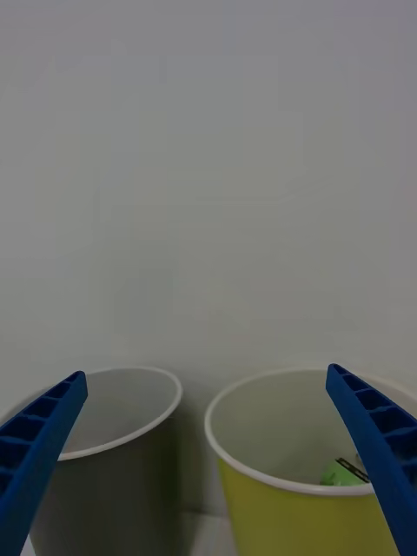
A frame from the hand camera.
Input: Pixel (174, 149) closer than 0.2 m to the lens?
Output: nope
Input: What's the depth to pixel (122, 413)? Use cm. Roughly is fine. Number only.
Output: 46
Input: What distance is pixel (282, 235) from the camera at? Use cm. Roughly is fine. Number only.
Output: 39
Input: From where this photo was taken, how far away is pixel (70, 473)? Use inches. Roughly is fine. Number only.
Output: 12
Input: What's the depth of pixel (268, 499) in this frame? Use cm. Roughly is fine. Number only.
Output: 24
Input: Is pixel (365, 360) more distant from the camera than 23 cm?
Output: yep
